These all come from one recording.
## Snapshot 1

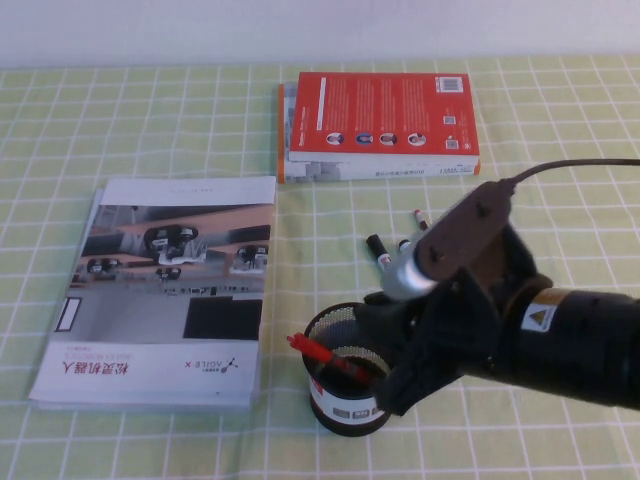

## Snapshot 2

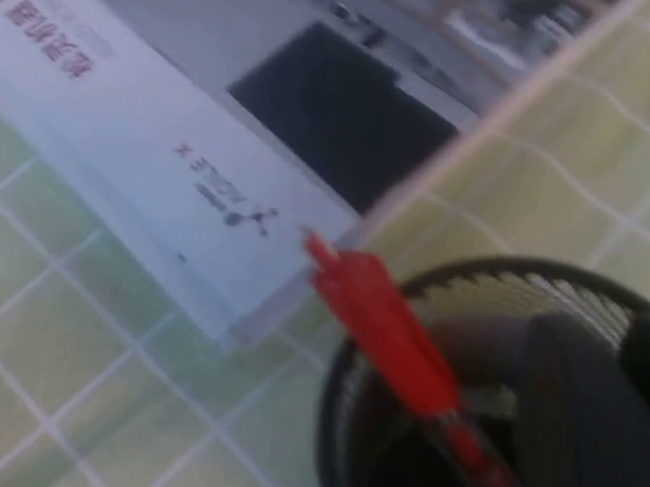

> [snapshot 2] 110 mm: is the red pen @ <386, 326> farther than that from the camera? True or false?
true
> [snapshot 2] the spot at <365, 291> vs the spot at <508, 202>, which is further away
the spot at <508, 202>
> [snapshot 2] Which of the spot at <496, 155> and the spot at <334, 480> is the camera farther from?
the spot at <496, 155>
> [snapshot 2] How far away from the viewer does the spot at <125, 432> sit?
about 304 mm
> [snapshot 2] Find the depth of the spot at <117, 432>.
about 304 mm
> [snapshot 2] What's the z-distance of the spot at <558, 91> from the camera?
about 368 mm
